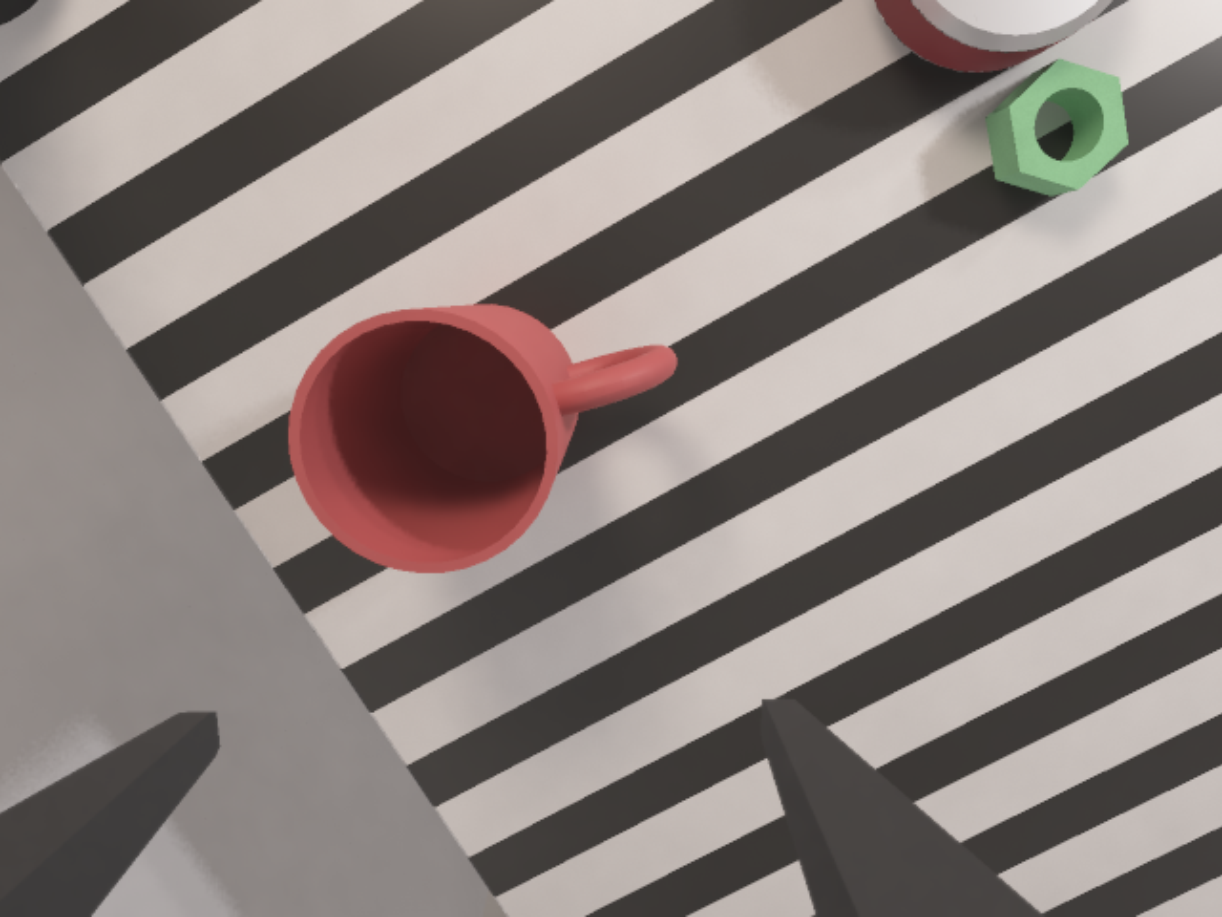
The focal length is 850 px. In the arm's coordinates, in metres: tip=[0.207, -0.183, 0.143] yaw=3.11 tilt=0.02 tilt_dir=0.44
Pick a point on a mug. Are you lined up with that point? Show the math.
Mug: pixel (445, 428)
Going straight down, the gripper lands at: (573, 464)
Offset right in the image ≈ -0.048 m
Offset up in the image ≈ 0.014 m
Image right, in the arm's axes = (cos(yaw), sin(yaw)) = (cos(3.11), sin(3.11)) = (-1.000, 0.032)
Image up, in the arm's axes = (-sin(yaw), cos(yaw)) = (-0.032, -1.000)
Move = offset right * image right + offset up * image up = -0.048 * (-1.000, 0.032) + 0.014 * (-0.032, -1.000) = (0.048, -0.016) m
Target = tip + move = (0.207, -0.183) + (0.048, -0.016) = (0.255, -0.199) m
Distance to move = sqrt(0.048^2 + (-0.016)^2) = 0.051 m
Lined up (within 0.02 m)? 0.051 >= 0.02, so no
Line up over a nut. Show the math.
Nut: pixel (1087, 115)
Going straight down, the gripper lands at: (573, 464)
Offset right in the image ≈ 0.186 m
Offset up in the image ≈ 0.127 m
Image right, in the arm's axes = (cos(yaw), sin(yaw)) = (cos(3.11), sin(3.11)) = (-1.000, 0.032)
Image up, in the arm's axes = (-sin(yaw), cos(yaw)) = (-0.032, -1.000)
Move = offset right * image right + offset up * image up = 0.186 * (-1.000, 0.032) + 0.127 * (-0.032, -1.000) = (-0.190, -0.121) m
Target = tip + move = (0.207, -0.183) + (-0.190, -0.121) = (0.017, -0.304) m
Distance to move = sqrt((-0.190)^2 + (-0.121)^2) = 0.225 m
Lined up before the move (within 0.02 m)? 0.225 >= 0.02, so no
